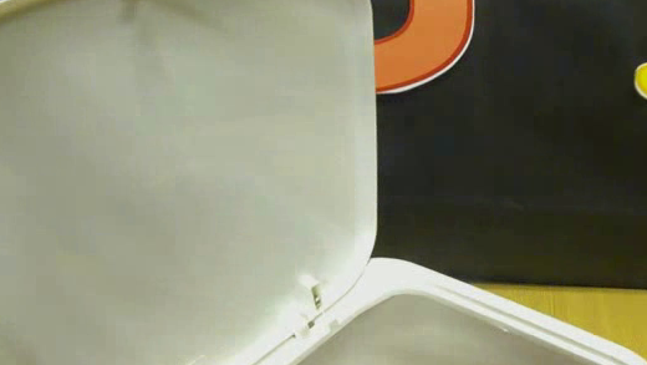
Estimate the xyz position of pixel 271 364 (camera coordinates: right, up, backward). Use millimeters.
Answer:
(-28, -96, -171)

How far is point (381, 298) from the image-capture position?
0.202 metres

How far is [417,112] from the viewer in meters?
0.427

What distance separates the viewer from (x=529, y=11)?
0.342 metres

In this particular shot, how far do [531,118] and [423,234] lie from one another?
0.690 feet

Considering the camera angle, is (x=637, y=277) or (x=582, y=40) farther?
(x=637, y=277)

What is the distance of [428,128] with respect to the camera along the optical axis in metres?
0.430

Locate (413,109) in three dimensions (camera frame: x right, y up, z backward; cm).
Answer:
(9.4, 9.4, -42.6)

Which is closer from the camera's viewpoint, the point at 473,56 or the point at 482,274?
the point at 473,56

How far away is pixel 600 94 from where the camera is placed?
34.2cm

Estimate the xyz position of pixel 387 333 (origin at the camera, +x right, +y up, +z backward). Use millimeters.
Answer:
(36, -98, -213)

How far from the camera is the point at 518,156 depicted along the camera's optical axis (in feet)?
1.324

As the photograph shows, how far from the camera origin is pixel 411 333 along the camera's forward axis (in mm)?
209

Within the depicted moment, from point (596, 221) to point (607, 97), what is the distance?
0.570 feet

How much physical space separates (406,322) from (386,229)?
29.7cm

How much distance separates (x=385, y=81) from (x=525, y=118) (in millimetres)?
157

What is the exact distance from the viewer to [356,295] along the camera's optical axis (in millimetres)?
207

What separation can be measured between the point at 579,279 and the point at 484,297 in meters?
0.375

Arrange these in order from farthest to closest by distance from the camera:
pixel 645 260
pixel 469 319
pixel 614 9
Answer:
pixel 645 260
pixel 614 9
pixel 469 319

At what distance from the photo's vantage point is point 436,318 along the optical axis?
193 millimetres

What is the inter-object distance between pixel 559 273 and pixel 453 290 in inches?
14.08

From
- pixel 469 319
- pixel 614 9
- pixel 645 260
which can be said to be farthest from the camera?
pixel 645 260

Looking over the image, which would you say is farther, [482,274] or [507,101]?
[482,274]
